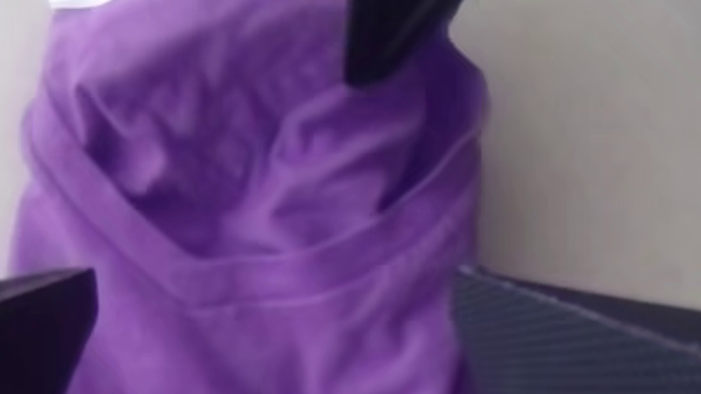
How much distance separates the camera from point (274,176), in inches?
The depth is 7.3in.
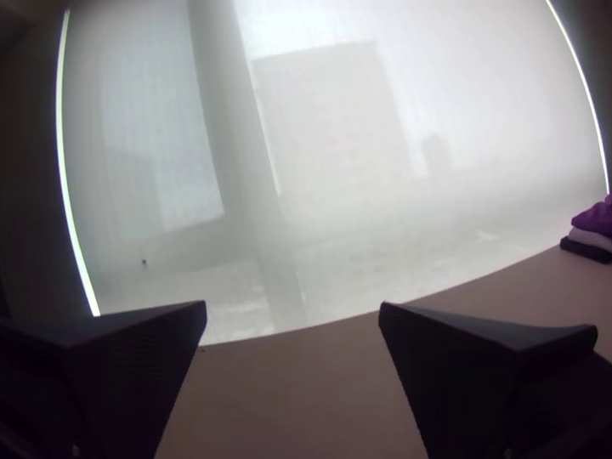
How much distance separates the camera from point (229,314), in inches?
The depth is 26.3in.
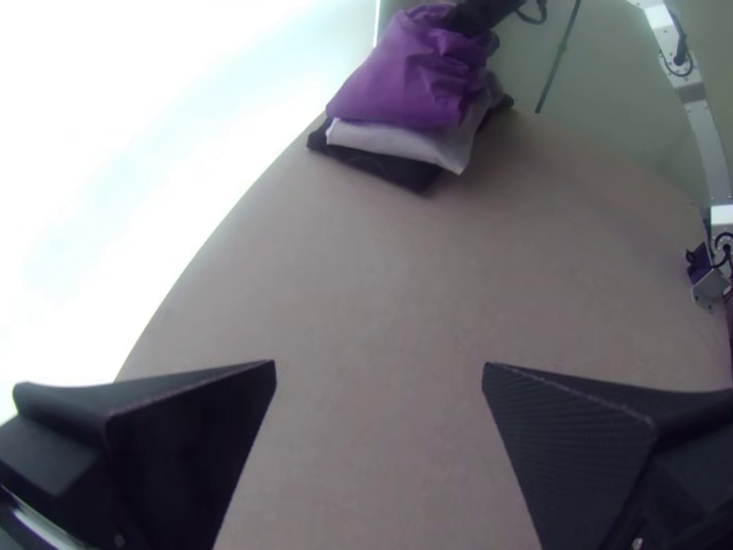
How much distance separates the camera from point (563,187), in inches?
The depth is 17.9in.
